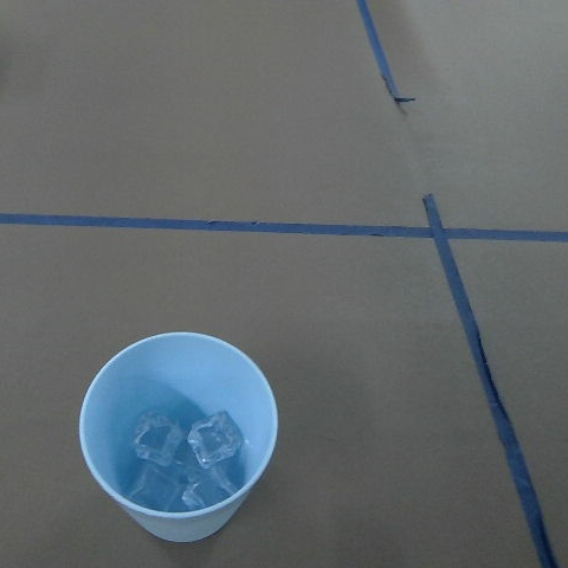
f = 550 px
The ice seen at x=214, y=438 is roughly 2.4 cm across.
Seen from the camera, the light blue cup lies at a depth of 25.6 cm.
